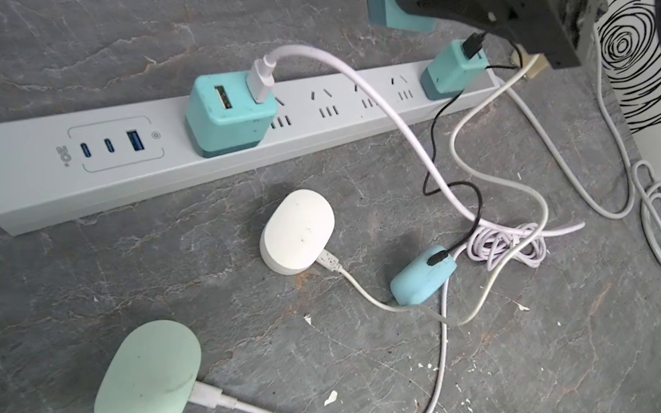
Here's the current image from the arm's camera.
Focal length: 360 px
Which one is less deep in the scene, point (545,185) or point (9,350)? -> point (9,350)
Give me the depth of point (63,242). Measure in mm. Roughly is fine. -> 227 millimeters
is point (11,302) behind point (331,165) depth-wise
Reply YES or NO. -> NO
For this image, determine the depth of point (146,360). Measure in mm. Roughly is fine. -> 196 millimeters
Compute the depth of point (51,248) in camera coordinates. Measure in mm. Roughly is fine. -> 224 millimeters
How far is point (331,165) from point (9,350)? Measure in mm. Roughly is fine. -> 222 millimeters
how far point (51,248) from point (146,360)
Measure in mm. Roughly is fine. -> 83 millimeters
